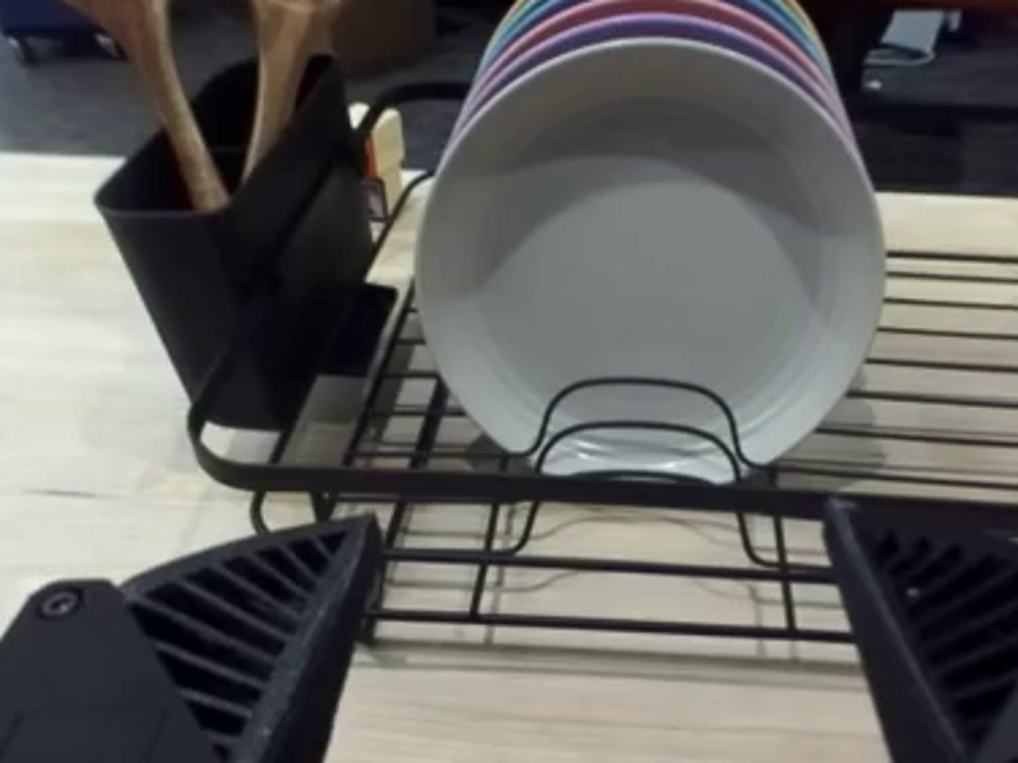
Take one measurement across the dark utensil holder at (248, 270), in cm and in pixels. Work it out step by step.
True size ~ 13.2 cm
Edge pixels: (198, 95), (328, 373)
Size in pixels = sqrt((328 - 198)**2 + (373 - 95)**2) = 307 px
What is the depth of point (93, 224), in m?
0.587
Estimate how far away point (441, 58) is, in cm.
349.5
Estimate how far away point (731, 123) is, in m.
0.361
